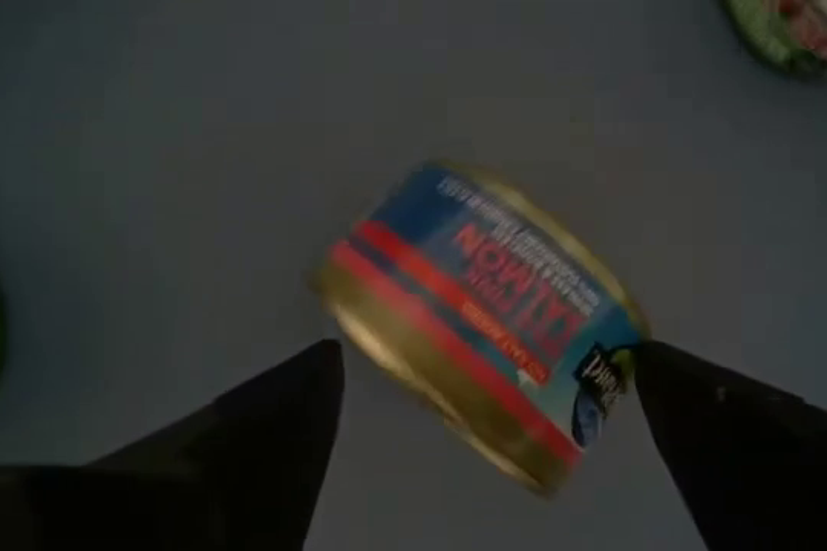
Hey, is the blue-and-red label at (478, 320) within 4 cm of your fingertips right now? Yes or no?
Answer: Yes.
